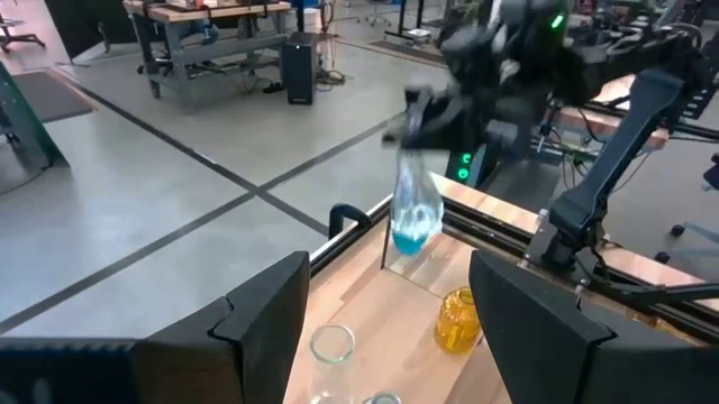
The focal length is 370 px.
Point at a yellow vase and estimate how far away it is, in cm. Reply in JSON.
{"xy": [457, 330], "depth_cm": 50.2}
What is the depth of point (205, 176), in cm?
253.4
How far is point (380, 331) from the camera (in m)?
0.551
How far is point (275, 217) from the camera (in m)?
2.210
